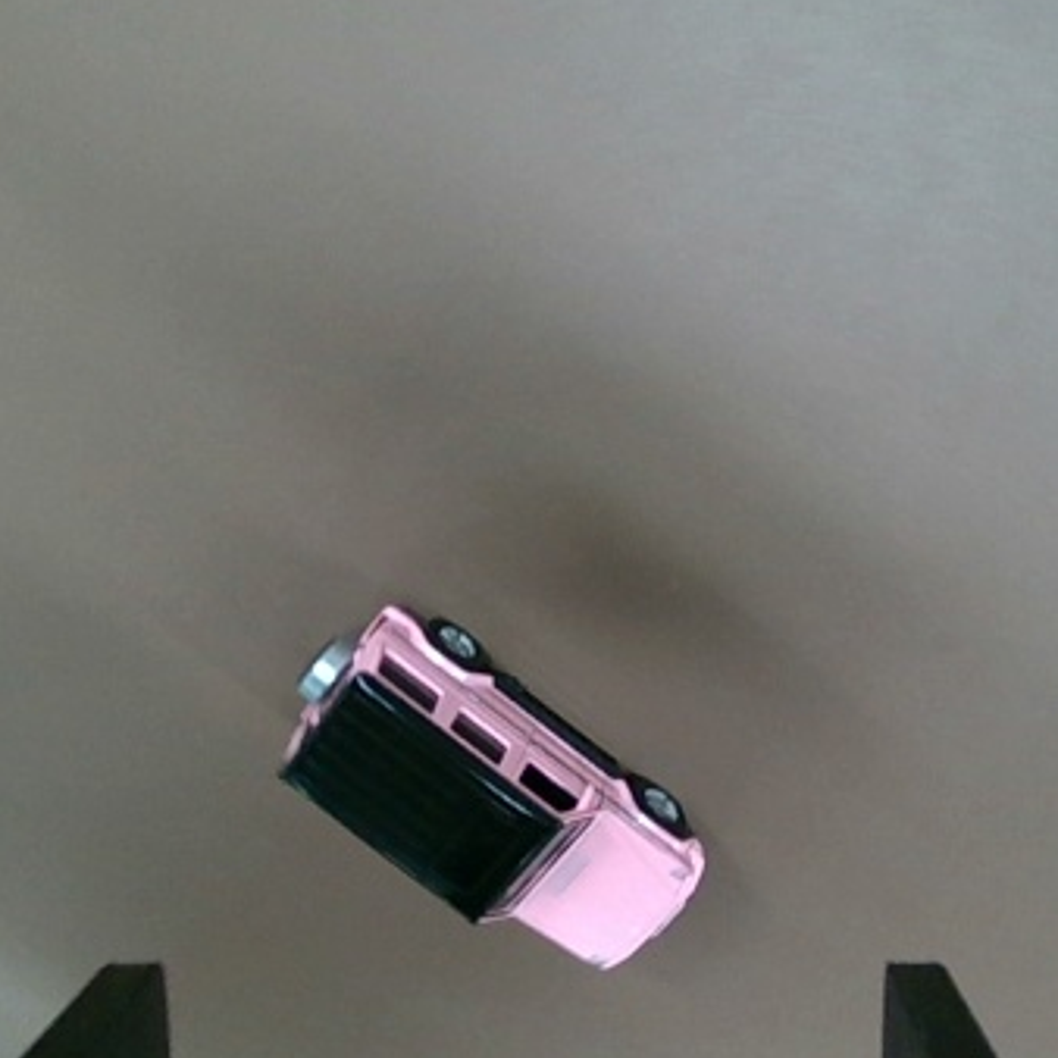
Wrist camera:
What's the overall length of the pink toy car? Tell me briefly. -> About 12.8cm.
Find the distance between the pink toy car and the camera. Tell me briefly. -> Around 33.3cm.
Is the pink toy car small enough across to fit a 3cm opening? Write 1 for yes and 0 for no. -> 0
